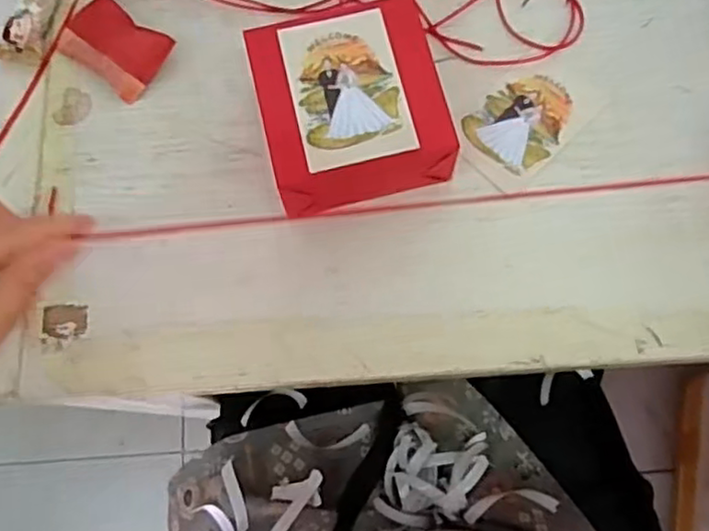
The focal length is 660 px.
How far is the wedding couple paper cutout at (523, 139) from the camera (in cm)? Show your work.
Opposite edges: (474, 166), (563, 85)
Physical size: about 7.4 cm
Apparent size = sqrt((563 - 474)^2 + (166 - 85)^2) = 120 px
Distance = focal length * physical size / apparent size = 660 * 7.4 / 120 = 40.7 cm
